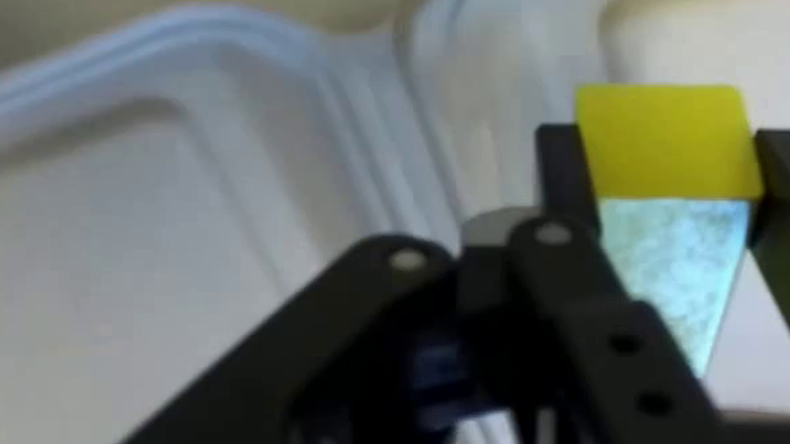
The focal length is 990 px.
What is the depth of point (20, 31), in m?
0.25
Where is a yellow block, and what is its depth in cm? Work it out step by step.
Location: (666, 132)
Edge pixels: (583, 141), (751, 141)
Size in pixels = 751 − 583 = 168 px
Real size ≈ 2.8 cm
Depth = focal length × real size ÷ size in pixels = 990 × 2.8 ÷ 168 = 16.5 cm
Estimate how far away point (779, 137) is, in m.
0.16
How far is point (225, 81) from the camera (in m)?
0.21
